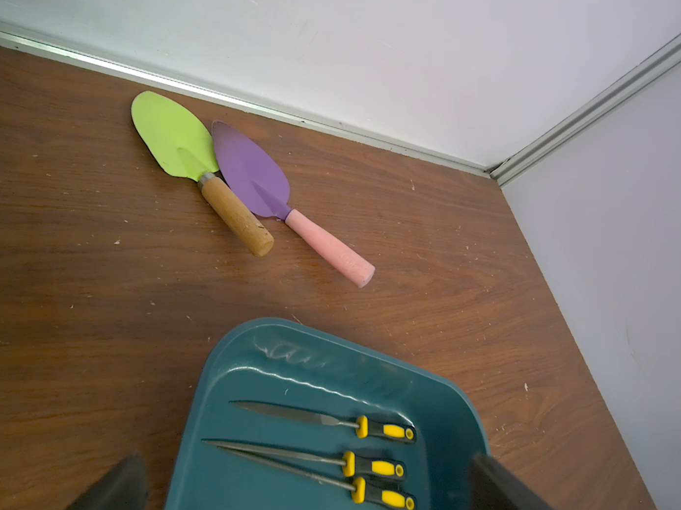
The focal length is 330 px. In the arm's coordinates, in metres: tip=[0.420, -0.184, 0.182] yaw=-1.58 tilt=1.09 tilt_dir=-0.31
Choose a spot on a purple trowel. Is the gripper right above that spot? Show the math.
Purple trowel: at (249, 165)
Going straight down, the gripper lands at: (179, 479)
Error right in the image ~ 0.018 m
Error up in the image ~ 0.265 m
Image right, in the arm's axes = (cos(yaw), sin(yaw)) = (cos(-1.58), sin(-1.58)) = (-0.009, -1.000)
Image up, in the arm's axes = (-sin(yaw), cos(yaw)) = (1.000, -0.009)
Move = error right * image right + error up * image up = 0.018 * (-0.009, -1.000) + 0.265 * (1.000, -0.009) = (0.265, -0.020) m
New position = tip + move = (0.420, -0.184) + (0.265, -0.020) = (0.685, -0.204) m
Length of the move = sqrt(0.265**2 + (-0.020)**2) = 0.266 m
Lined up (within 0.02 m)? 0.266 >= 0.02, so no
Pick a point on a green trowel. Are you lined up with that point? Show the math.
Green trowel: at (173, 135)
Going straight down, the gripper lands at: (179, 479)
Error right in the image ~ -0.058 m
Error up in the image ~ 0.264 m
Image right, in the arm's axes = (cos(yaw), sin(yaw)) = (cos(-1.58), sin(-1.58)) = (-0.009, -1.000)
Image up, in the arm's axes = (-sin(yaw), cos(yaw)) = (1.000, -0.009)
Move = error right * image right + error up * image up = -0.058 * (-0.009, -1.000) + 0.264 * (1.000, -0.009) = (0.265, 0.056) m
New position = tip + move = (0.420, -0.184) + (0.265, 0.056) = (0.685, -0.128) m
Length of the move = sqrt(0.265**2 + 0.056**2) = 0.271 m
Lined up (within 0.02 m)? 0.271 >= 0.02, so no
